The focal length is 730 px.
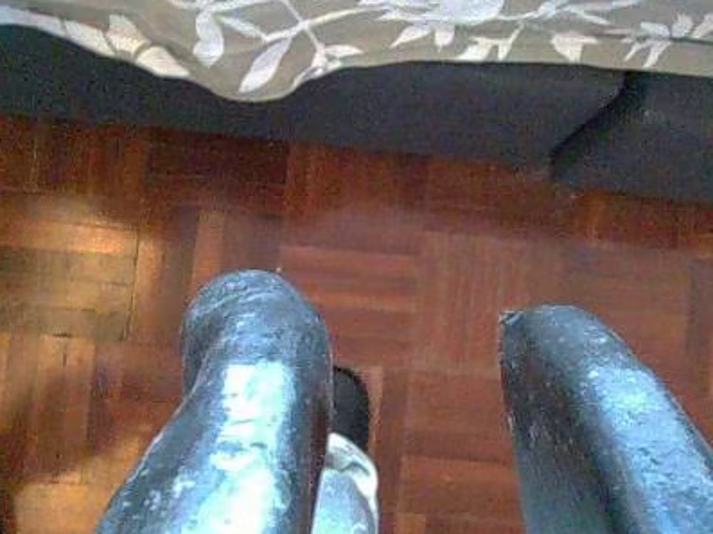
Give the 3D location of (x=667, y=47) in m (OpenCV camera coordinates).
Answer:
(0.177, -0.125, 0.409)

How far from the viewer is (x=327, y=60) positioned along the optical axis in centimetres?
42.3

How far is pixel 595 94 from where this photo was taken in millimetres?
458

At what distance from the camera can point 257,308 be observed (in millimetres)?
86

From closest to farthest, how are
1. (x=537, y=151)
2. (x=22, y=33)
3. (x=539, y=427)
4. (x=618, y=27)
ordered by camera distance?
(x=539, y=427) → (x=618, y=27) → (x=22, y=33) → (x=537, y=151)

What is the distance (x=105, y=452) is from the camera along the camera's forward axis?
662 millimetres

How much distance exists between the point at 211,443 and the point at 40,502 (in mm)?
685

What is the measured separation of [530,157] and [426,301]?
16.6cm

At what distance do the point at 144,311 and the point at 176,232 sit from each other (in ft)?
0.262

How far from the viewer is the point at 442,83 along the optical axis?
0.468 m

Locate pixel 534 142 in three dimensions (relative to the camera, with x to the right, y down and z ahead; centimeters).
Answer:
(15.0, -10.5, 61.0)

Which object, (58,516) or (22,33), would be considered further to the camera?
(58,516)

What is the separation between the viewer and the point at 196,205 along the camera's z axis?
27.15 inches

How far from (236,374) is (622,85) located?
1.439 ft

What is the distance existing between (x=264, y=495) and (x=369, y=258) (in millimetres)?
636

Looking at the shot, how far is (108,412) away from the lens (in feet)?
2.186

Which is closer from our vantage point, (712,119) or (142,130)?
(712,119)

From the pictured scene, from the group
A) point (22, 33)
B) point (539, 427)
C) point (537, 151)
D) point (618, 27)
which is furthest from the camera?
point (537, 151)

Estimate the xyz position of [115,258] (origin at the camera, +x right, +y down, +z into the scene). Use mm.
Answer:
(-226, -8, 682)

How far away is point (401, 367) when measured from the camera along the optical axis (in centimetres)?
68.6

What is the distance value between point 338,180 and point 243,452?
64.5 centimetres

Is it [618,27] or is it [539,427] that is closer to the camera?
[539,427]

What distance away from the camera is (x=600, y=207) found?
0.708m
